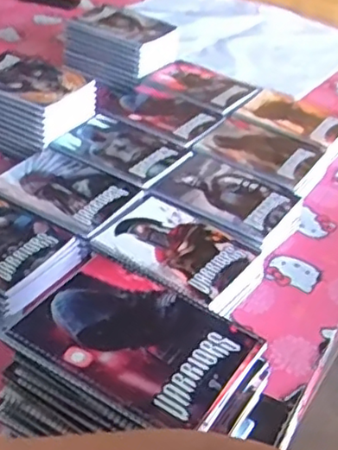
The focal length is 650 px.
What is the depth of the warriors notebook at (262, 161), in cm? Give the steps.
Edge pixels: (214, 129), (320, 178)
Actual size ≈ 21.4 cm
Size in the image = sqrt((320 - 214)^2 + (178 - 129)^2) = 117 px
Depth = focal length * actual size / size in the image = 650 * 21.4 / 117 = 118.9 cm
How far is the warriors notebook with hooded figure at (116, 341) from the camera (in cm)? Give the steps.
Edge pixels: (42, 300), (228, 399)
Actual size ≈ 20.3 cm
Size in the image = sqrt((228 - 42)^2 + (399 - 300)^2) = 211 px
Depth = focal length * actual size / size in the image = 650 * 20.3 / 211 = 62.5 cm
